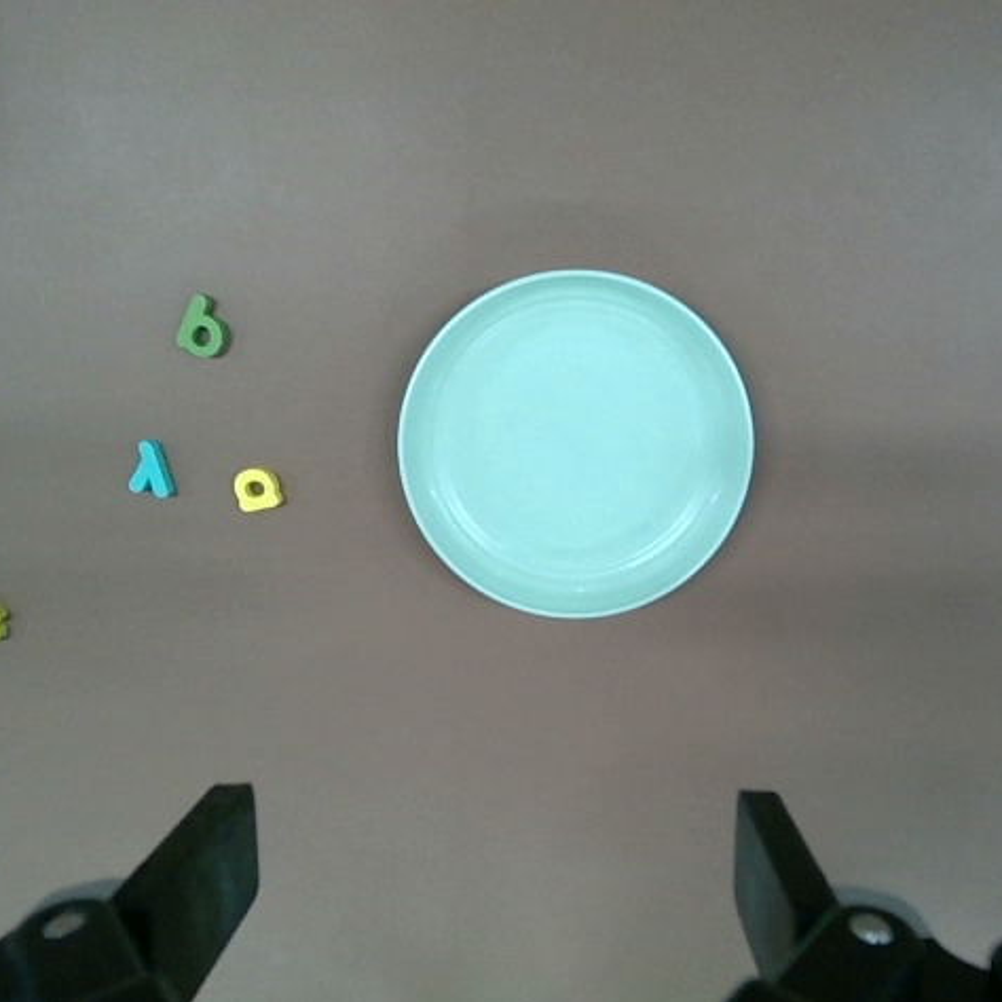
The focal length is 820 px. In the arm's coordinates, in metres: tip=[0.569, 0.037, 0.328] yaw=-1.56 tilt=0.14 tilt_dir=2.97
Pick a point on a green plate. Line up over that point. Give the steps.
Green plate: pixel (576, 444)
Spot straight below the gripper: (547, 474)
Offset right in the image: about 0.016 m
Offset up in the image: about 0.017 m
Image right, in the arm's axes = (cos(yaw), sin(yaw)) = (cos(-1.56), sin(-1.56)) = (0.011, -1.000)
Image up, in the arm's axes = (-sin(yaw), cos(yaw)) = (1.000, 0.011)
Move = offset right * image right + offset up * image up = 0.016 * (0.011, -1.000) + 0.017 * (1.000, 0.011) = (0.017, -0.016) m
Goal = tip + move = (0.569, 0.037) + (0.017, -0.016) = (0.586, 0.021) m
Distance to move = sqrt(0.017^2 + (-0.016)^2) = 0.023 m
Lined up before the move (within 0.02 m)? 0.023 >= 0.02, so no
